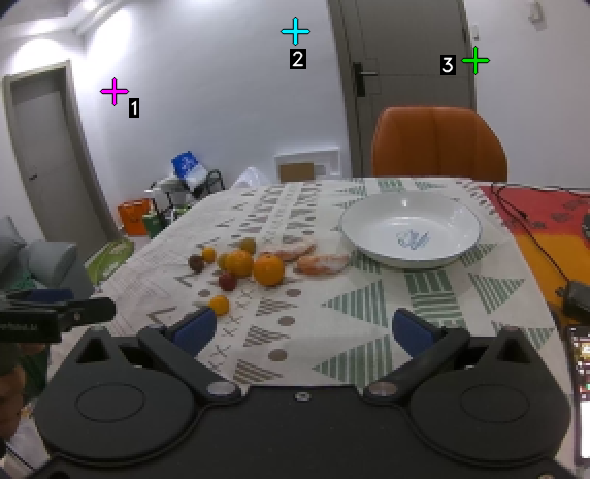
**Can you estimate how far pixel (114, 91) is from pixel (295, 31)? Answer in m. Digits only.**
1.73

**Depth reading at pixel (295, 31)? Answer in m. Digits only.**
1.40

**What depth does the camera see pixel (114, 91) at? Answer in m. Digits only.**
1.79

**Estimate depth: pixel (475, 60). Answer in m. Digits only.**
1.20

